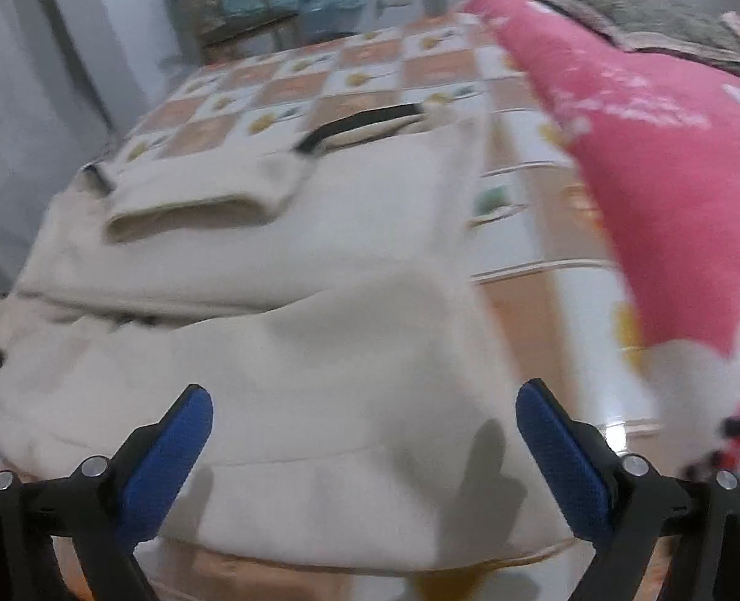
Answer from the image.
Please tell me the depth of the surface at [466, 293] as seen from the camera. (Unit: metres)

0.185 metres

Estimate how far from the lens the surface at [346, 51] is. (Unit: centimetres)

50.5 centimetres

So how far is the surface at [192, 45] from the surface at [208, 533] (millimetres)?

2245 millimetres

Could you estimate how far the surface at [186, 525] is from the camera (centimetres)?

15.0 centimetres

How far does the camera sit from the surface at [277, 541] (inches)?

5.7 inches

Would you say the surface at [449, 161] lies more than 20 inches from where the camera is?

nope

